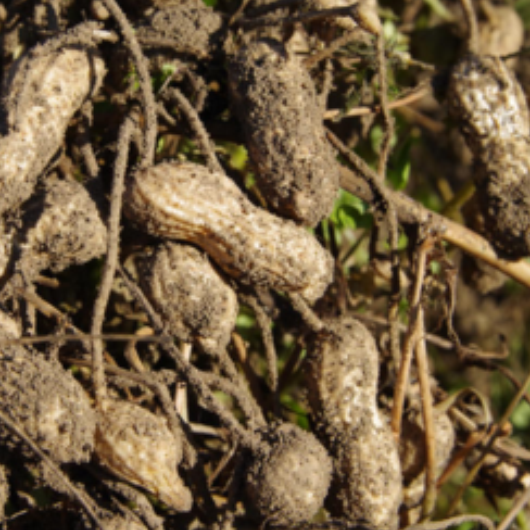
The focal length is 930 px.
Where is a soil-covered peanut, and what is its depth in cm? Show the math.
Location: (355, 424)
Edges: (333, 320), (374, 526)
Size in the image = sqrt((374 - 333)^2 + (526 - 320)^2) = 210 px
True size ≈ 3.7 cm
Distance = focal length * true size / size in the image = 930 * 3.7 / 210 = 16.4 cm
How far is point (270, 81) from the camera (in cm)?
15.9
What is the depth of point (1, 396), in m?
0.148
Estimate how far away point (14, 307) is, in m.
0.159
